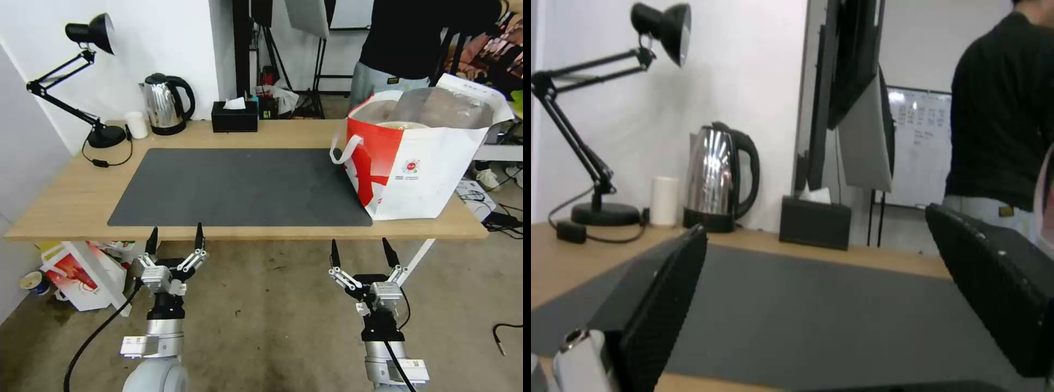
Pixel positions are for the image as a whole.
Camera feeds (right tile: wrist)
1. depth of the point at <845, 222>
0.746 meters
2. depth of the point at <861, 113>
1.792 meters
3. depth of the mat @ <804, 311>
0.356 meters
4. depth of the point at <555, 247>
0.441 meters
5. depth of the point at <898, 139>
2.603 meters
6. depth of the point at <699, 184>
0.699 meters
